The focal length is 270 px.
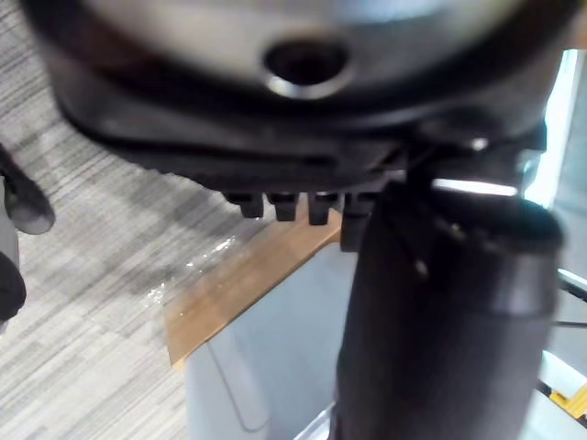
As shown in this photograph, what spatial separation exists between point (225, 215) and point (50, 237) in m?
0.349

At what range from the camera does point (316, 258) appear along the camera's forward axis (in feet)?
2.015

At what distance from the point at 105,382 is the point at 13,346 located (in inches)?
10.82

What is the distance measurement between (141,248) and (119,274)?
0.270 feet

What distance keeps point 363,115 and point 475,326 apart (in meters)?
0.036

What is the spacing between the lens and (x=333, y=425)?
0.232 ft

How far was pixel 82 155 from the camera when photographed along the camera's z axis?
499mm

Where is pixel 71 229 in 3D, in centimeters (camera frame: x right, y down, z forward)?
(-47.9, -1.5, 54.9)

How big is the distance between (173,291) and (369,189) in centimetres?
78.3

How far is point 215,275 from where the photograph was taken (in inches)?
27.96

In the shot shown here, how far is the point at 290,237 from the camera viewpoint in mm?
683

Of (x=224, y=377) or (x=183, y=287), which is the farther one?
(x=183, y=287)

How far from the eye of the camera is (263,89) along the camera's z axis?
0.045 metres

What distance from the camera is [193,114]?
0.152ft

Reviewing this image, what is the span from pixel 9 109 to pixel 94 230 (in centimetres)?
24.6

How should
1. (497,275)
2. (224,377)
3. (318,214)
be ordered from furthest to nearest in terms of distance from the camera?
(224,377) → (318,214) → (497,275)

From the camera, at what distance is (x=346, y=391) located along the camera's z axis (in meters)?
0.063

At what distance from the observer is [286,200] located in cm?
14.3

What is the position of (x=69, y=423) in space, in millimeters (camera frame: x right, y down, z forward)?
(-723, 564, 809)

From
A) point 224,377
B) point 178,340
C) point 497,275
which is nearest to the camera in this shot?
point 497,275

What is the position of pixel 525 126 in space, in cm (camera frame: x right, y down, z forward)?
(3.6, -1.9, 4.6)

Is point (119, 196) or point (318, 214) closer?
point (318, 214)

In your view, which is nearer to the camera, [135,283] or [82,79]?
[82,79]
